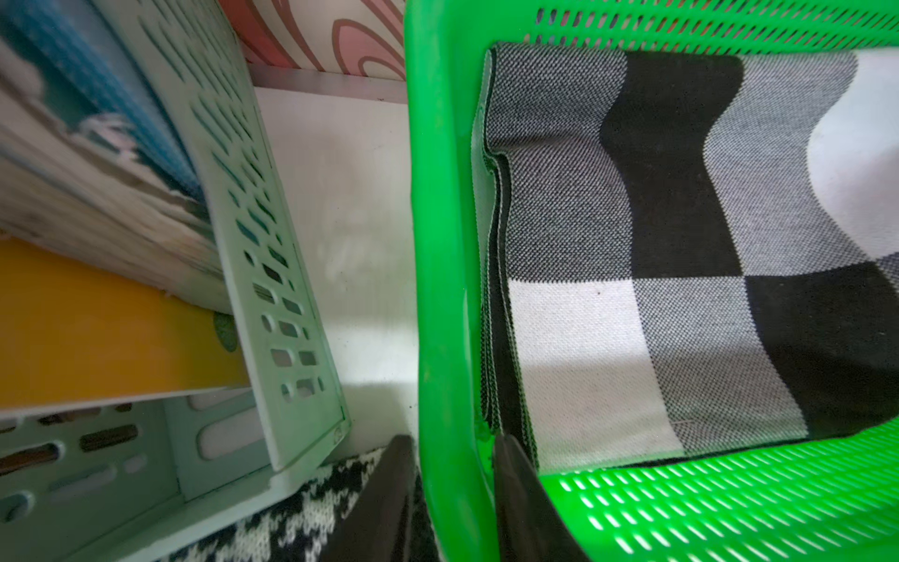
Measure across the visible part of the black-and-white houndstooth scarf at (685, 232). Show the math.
Actual span ≈ 20.1 cm
Edges: (685, 55), (685, 456)
Apparent span = 456 − 55 = 401 px
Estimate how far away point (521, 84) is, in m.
0.17
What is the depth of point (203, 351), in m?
0.12
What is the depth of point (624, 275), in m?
0.17
